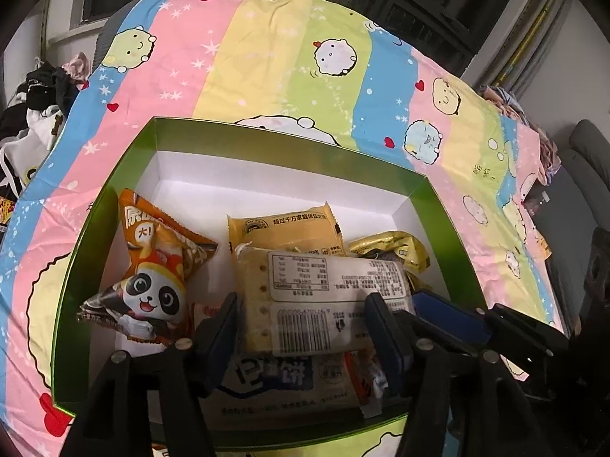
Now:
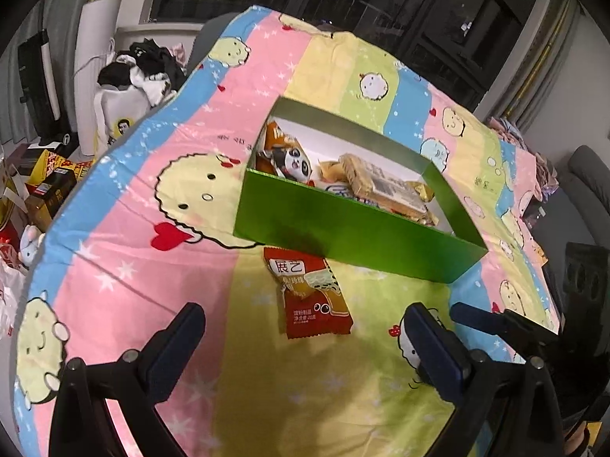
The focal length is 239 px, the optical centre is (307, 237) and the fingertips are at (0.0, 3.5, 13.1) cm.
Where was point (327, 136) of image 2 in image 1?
[246, 164]
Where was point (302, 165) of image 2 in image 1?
[160, 298]
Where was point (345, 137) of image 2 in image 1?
[278, 162]
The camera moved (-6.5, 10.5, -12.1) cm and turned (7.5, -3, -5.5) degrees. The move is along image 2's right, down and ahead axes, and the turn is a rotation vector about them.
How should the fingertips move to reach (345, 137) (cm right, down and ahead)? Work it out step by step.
In image 1: (278, 162)
Lens distortion: too large to triangulate
Depth ~ 32.3 cm
Right of the camera ~ 5.4 cm
Down from the camera ~ -14.4 cm
From the fingertips = (right, down, depth) - fingertips = (5.4, -14.4, 32.3) - (0.0, 3.5, 13.1) = (5.4, -17.9, 19.2) cm
If I closed now, would that point be between the fingertips? no
